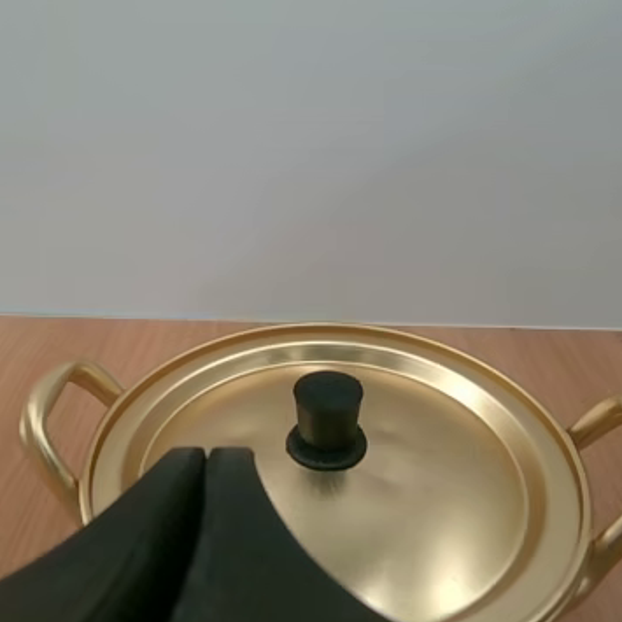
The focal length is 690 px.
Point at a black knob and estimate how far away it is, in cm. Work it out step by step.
Location: (328, 440)
Endpoints: (326, 372), (326, 470)
Size in the image = 470 - 372 = 98 px
Actual size ≈ 3.2 cm
Depth = focal length × actual size / size in the image = 690 × 3.2 / 98 = 22.5 cm
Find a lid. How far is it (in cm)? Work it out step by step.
Location: (433, 493)
Endpoints: (144, 380), (580, 562)
Size in the image = √((580 - 144)² + (562 - 380)²) = 472 px
Actual size ≈ 16.1 cm
Depth = focal length × actual size / size in the image = 690 × 16.1 / 472 = 23.5 cm
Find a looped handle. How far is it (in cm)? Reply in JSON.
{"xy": [90, 375], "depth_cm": 25.5}
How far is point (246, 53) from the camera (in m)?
0.36
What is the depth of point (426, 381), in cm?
27.2
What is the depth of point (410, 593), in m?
0.18
